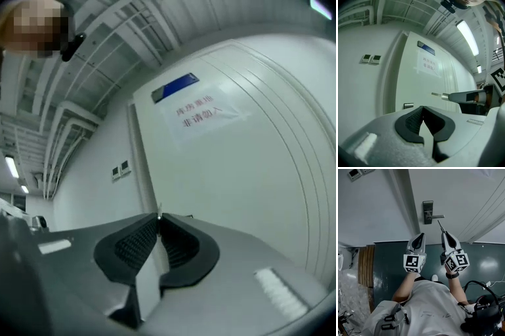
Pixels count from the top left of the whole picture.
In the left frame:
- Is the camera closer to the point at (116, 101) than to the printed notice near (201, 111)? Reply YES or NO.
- NO
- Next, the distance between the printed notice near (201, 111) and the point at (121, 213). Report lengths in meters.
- approx. 0.713 m
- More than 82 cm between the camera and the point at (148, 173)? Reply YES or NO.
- NO
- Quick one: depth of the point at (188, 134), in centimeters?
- approx. 39.0 cm
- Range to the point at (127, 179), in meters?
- approx. 0.582 m
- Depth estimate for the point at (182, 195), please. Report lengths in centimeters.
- approx. 35.6 cm
